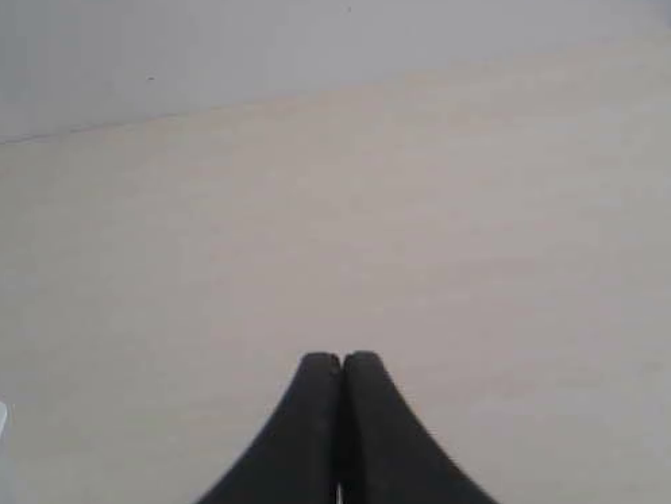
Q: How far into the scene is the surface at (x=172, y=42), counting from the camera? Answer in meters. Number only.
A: 0.623
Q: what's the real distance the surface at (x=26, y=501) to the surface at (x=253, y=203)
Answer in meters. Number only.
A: 0.256
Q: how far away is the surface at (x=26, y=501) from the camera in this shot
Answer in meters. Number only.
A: 0.325
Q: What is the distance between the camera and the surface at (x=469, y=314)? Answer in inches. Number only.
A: 14.8
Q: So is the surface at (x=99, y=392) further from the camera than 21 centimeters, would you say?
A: Yes
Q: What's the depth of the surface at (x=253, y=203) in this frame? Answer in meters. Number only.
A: 0.510
